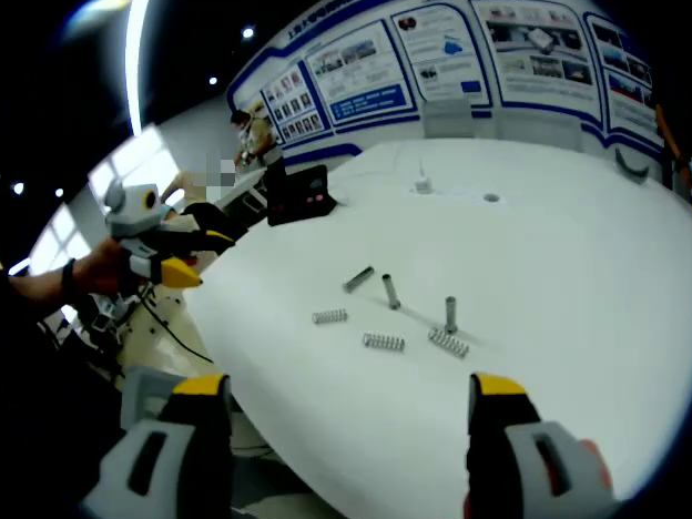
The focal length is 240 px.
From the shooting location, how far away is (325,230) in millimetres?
562

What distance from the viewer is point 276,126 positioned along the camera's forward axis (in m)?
3.207

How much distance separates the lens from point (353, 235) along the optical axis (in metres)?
0.498

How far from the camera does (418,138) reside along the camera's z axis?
2.074 metres

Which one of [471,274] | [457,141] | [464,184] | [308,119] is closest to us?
[471,274]

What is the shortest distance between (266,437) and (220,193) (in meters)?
2.324

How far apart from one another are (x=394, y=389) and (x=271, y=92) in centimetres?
382.7

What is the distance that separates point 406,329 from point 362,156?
0.946 meters

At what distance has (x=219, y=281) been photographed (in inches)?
22.30

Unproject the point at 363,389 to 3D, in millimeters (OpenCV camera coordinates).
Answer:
(19, 148, 235)

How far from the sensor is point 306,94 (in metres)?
2.438

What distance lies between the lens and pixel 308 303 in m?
0.382

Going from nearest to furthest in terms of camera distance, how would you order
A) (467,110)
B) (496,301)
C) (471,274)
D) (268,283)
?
(496,301), (471,274), (268,283), (467,110)

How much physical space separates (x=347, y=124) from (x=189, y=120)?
321.2 cm

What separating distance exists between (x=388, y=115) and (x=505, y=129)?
66.22 inches

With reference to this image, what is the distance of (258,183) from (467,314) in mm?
2306

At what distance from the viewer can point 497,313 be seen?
0.243 m

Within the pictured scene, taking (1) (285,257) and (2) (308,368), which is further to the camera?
(1) (285,257)

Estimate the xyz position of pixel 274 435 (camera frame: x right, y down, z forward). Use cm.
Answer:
(-8.9, 21.2, 21.4)

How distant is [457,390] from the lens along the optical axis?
0.639ft

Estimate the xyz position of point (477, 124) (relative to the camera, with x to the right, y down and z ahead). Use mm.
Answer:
(1149, -1209, 1568)

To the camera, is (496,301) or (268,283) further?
(268,283)

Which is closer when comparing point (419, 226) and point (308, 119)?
point (419, 226)
